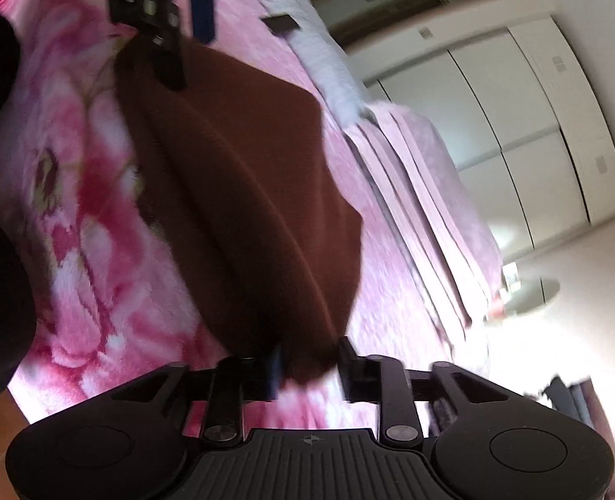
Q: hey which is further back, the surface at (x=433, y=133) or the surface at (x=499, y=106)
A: surface at (x=499, y=106)
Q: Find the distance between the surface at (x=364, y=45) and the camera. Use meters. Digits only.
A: 2.05
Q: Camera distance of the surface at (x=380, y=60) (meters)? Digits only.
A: 2.06
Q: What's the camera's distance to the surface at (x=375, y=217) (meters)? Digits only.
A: 0.79
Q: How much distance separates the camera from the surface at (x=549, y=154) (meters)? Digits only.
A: 1.88
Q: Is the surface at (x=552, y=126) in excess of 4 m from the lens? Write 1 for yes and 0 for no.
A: 0
